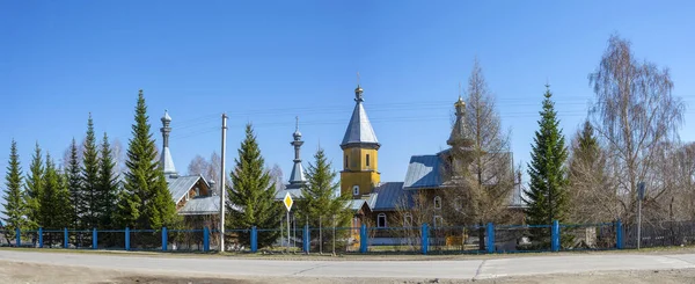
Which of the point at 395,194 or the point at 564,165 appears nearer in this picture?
the point at 564,165

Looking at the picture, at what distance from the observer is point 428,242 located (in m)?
26.0

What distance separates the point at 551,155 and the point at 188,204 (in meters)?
29.0

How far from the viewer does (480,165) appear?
29547mm

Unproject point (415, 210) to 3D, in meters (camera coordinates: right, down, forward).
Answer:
(3.83, 3.87, 35.75)

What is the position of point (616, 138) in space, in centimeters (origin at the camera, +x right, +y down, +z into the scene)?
(1253, -16, 2939)

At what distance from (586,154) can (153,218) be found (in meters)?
24.3

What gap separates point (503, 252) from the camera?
2556cm

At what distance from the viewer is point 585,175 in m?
28.1

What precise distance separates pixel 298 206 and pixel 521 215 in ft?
38.4

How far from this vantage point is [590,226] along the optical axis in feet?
86.3

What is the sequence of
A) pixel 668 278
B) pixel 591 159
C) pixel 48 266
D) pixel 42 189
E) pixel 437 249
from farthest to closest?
pixel 42 189 → pixel 591 159 → pixel 437 249 → pixel 48 266 → pixel 668 278

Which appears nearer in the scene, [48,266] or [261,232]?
[48,266]

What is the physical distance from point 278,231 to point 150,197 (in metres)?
10.7

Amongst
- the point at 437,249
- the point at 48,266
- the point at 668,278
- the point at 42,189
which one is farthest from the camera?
the point at 42,189

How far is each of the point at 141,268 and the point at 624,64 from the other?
75.9 feet

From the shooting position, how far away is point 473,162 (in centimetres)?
2984

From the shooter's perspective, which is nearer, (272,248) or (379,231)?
(272,248)

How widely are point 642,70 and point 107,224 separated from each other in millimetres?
31912

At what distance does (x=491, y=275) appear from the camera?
48.6ft

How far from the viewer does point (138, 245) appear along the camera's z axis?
1437 inches

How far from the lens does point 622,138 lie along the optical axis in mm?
29156

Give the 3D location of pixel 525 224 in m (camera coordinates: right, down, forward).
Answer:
(9.46, 4.37, 33.59)
